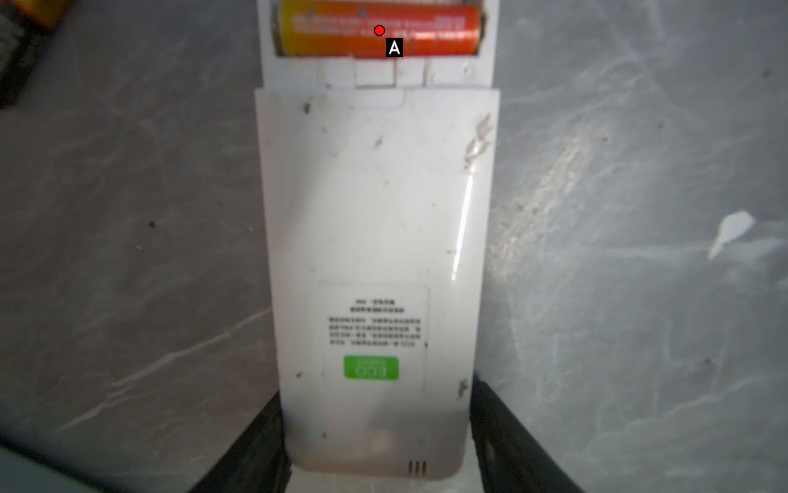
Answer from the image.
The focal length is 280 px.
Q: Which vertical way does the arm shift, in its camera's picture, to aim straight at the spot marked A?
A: up
